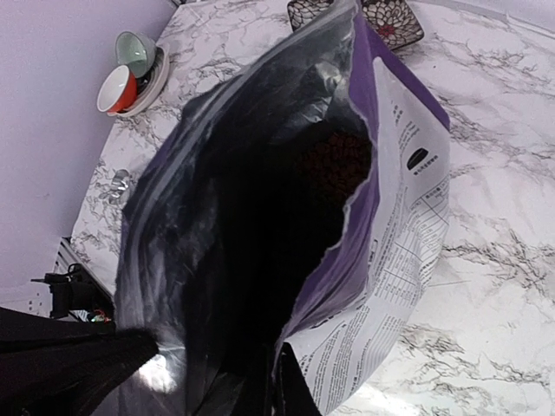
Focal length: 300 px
Query: Find the distance between the surface at (283, 370) and the surface at (88, 241). In inches, please. Use a full sentence.
Result: Between the surface at (283, 370) and the surface at (88, 241), the distance is 26.7 inches.
Query: If I'm looking through this camera, how far away is the surface at (88, 241)? In inches, please. Use a full sentence.
Result: The surface at (88, 241) lies at roughly 23.8 inches from the camera.
Query: What's the z-distance of the surface at (460, 216) from the camera? In inches, please. Use a full sentence.
Result: The surface at (460, 216) is at a depth of 12.2 inches.
